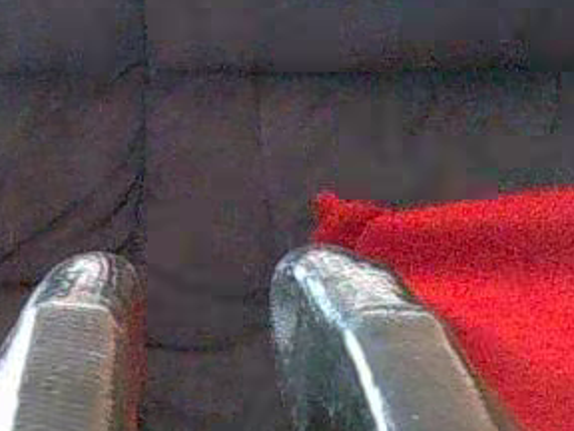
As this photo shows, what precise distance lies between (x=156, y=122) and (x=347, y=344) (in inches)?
22.48

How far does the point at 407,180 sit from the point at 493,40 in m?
0.105

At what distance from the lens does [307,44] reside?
0.585 m

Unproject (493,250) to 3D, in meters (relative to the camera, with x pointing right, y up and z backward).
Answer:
(0.121, -0.021, -0.509)

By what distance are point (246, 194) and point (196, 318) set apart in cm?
10.2

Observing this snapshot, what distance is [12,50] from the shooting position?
0.631 meters

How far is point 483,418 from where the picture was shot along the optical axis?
64 mm

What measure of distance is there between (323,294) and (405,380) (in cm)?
1.6

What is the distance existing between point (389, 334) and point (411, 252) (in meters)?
0.451

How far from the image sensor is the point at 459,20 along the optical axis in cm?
55.3

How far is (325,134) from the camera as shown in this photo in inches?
23.18

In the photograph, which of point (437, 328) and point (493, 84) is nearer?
point (437, 328)

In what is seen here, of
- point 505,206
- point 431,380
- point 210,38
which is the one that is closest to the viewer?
point 431,380

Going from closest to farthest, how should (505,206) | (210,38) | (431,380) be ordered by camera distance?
(431,380)
(505,206)
(210,38)

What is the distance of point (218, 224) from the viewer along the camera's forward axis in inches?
24.00

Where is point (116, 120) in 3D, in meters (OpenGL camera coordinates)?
(-0.134, 0.075, -0.629)

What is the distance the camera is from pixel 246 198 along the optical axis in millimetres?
603

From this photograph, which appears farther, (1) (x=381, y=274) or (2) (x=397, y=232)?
(2) (x=397, y=232)

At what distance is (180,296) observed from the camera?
2.030 feet

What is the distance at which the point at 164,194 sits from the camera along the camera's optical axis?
62.5cm

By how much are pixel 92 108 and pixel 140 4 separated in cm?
8.9

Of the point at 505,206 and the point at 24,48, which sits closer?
the point at 505,206

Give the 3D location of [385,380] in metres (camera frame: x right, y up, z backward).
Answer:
(0.008, -0.013, -0.067)
